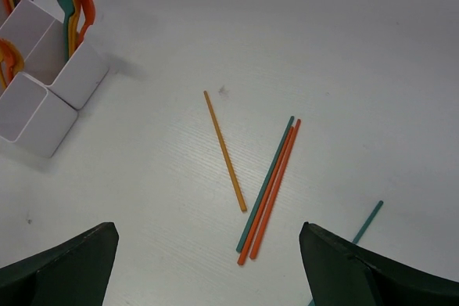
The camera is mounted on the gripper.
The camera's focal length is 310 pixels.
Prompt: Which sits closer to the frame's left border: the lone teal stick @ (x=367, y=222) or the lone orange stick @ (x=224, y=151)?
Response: the lone orange stick

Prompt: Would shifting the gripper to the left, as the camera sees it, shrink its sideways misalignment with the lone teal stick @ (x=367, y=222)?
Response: no

